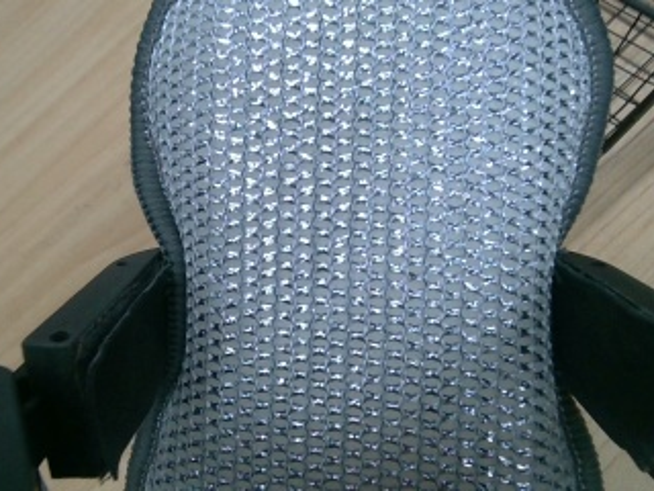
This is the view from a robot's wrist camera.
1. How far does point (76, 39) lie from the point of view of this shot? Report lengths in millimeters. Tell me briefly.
Relative to the camera, point (76, 39) sits at a depth of 281 mm.
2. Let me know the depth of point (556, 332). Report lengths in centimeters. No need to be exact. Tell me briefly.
Measured from the camera, point (556, 332) is 8 cm away.
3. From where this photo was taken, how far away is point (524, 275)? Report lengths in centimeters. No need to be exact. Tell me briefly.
Point (524, 275) lies at roughly 8 cm from the camera.
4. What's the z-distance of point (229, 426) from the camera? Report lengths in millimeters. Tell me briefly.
Point (229, 426) lies at roughly 79 mm from the camera.
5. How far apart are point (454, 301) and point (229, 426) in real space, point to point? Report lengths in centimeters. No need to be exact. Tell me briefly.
The estimated distance from point (229, 426) to point (454, 301) is 5 cm.
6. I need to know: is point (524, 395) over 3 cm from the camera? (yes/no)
Yes.
